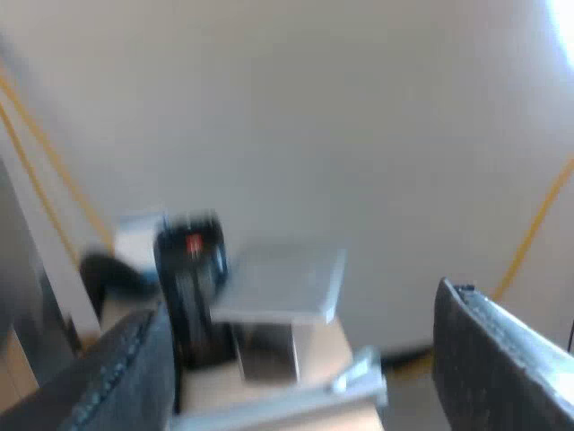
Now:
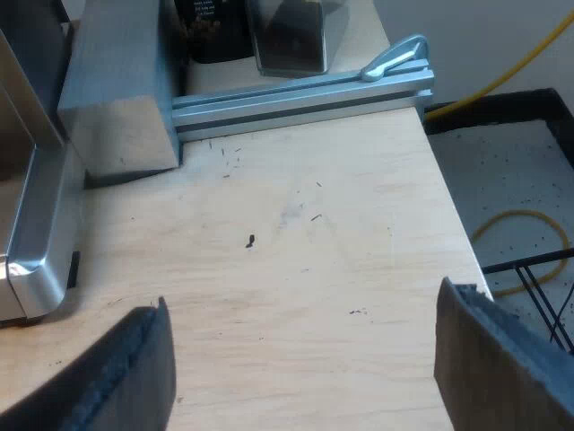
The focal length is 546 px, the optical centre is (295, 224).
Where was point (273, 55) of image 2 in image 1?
[254, 366]
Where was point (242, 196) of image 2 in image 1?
out of view
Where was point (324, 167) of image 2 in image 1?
out of view
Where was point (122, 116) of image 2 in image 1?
out of view
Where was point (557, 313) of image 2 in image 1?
out of view
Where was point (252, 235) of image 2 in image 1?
out of view
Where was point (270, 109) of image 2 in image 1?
[254, 421]
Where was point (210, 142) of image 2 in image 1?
out of view
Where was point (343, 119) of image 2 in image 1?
[317, 424]
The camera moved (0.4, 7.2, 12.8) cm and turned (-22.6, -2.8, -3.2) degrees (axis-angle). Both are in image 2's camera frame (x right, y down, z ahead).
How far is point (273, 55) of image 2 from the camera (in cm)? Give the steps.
Match in image 1: (254, 366)
Lens distortion: small
Without the rotation = (254, 366) rotated by (22.6, 2.8, 3.2) degrees = (280, 145)
Disparity in y = 145 - 55 = 90 px
Pixels from centre = 145 - 224 = -79 px
Depth = (focal length · move down - pixels from centre · move ahead) / disparity = (546 · 7.2 - (-79) · 12.8) / 90 = (3931.2 - (-1011.2)) / 90 = 4942.4 / 90 = 54.9 cm
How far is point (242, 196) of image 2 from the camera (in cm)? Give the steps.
Match in image 1: out of view, so can't triangulate
Estimated depth ≈ 47.1 cm
